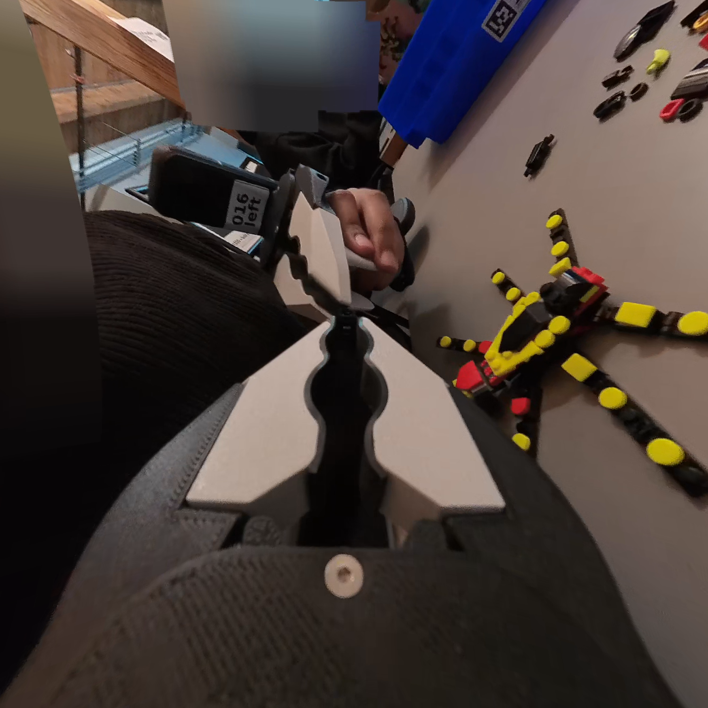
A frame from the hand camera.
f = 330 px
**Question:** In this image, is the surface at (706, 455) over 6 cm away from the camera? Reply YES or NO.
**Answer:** YES

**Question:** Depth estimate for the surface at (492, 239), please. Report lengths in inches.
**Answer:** about 10.0 in

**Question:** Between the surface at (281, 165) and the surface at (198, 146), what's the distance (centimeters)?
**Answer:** about 473.1 cm

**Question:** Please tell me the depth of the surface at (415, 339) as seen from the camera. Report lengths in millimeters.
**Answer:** about 303 mm

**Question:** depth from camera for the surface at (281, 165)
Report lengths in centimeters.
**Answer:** about 101.7 cm

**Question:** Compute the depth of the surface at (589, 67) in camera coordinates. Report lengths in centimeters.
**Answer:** about 22.9 cm

